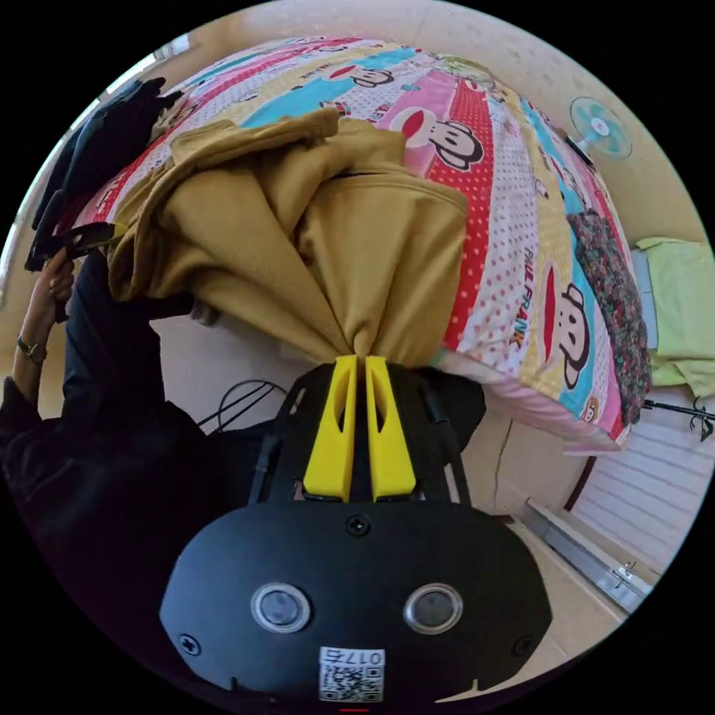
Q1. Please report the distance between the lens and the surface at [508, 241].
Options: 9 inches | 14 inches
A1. 9 inches

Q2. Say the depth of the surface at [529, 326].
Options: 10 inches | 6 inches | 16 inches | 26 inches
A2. 10 inches

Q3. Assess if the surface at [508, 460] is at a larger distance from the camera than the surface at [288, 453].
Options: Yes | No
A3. Yes

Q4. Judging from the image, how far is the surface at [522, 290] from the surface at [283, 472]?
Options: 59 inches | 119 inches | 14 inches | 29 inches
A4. 14 inches

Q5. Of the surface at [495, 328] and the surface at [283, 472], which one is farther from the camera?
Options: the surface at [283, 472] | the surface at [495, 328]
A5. the surface at [495, 328]

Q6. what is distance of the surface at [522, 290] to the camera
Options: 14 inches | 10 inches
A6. 10 inches

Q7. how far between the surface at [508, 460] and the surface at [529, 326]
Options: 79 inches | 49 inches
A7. 49 inches

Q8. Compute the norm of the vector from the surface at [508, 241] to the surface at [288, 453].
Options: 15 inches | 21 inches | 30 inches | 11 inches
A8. 15 inches

